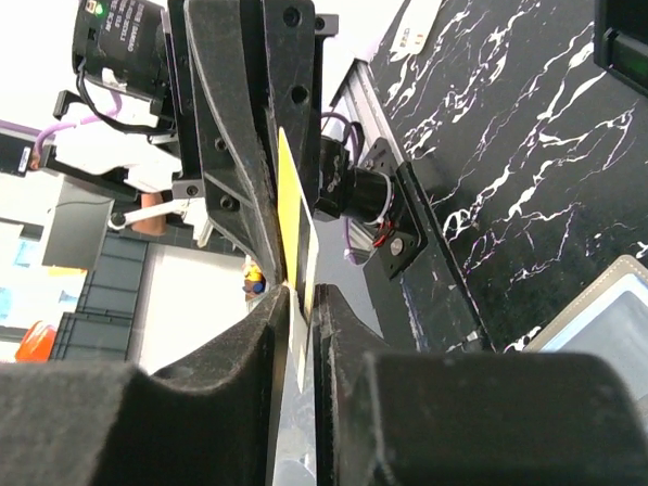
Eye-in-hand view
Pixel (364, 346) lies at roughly 86 millimeters from the camera.
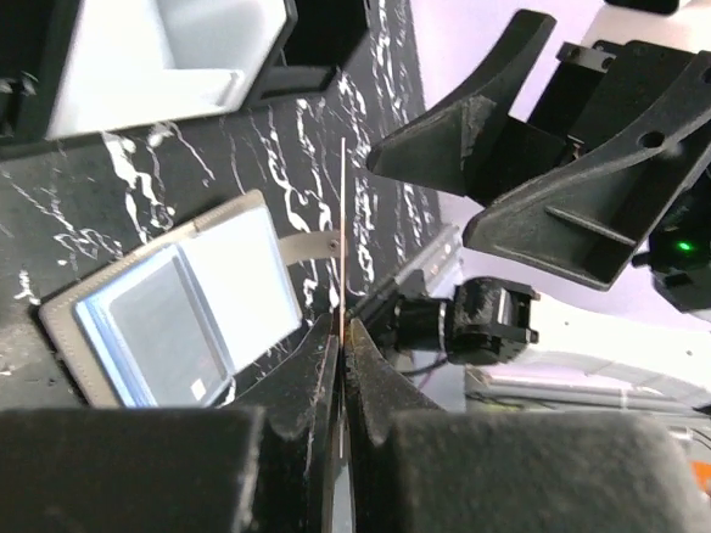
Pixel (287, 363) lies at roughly 102 millimeters from the camera.
